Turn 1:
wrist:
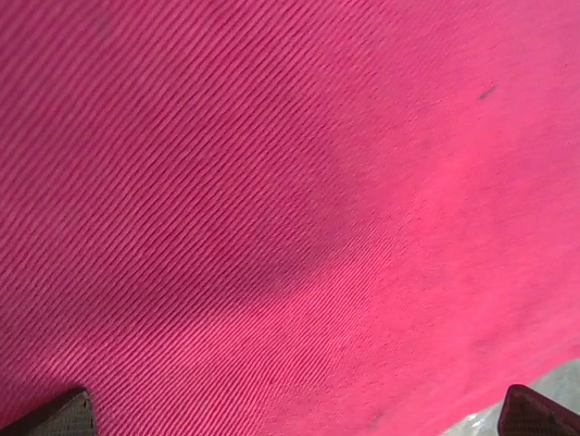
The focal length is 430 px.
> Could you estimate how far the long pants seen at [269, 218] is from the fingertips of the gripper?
It measures 1.8 inches.
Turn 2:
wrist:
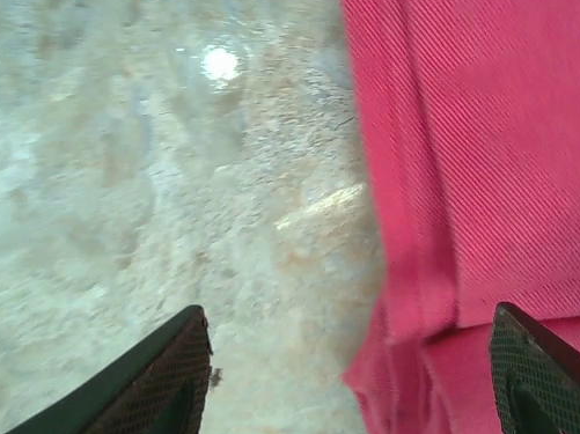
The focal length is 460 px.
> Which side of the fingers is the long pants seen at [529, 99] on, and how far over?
2.4 inches to the right, approximately.
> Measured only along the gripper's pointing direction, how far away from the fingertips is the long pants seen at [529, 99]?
Still 3.1 inches.
